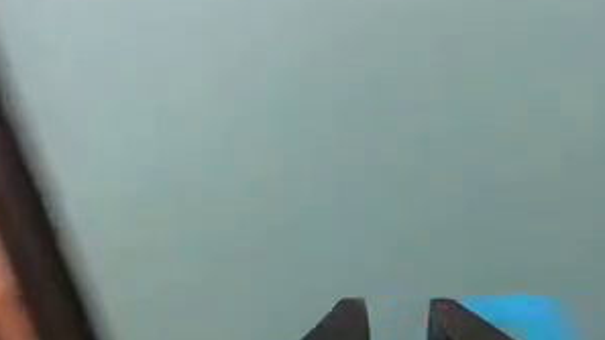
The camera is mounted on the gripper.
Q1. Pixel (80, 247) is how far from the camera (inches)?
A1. 9.3 in

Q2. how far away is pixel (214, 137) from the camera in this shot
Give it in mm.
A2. 218 mm

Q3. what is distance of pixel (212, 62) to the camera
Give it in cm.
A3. 21.9 cm

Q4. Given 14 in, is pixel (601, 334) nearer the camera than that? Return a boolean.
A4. true

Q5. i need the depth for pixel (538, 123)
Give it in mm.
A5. 181 mm

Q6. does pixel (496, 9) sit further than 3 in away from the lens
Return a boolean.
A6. true

